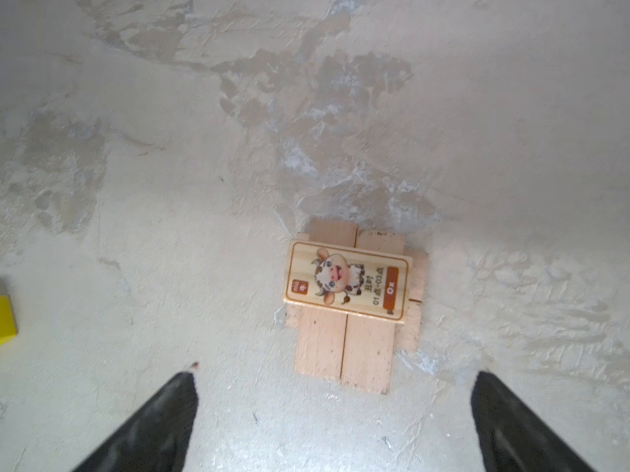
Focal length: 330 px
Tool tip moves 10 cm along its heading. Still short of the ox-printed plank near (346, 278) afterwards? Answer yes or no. No.
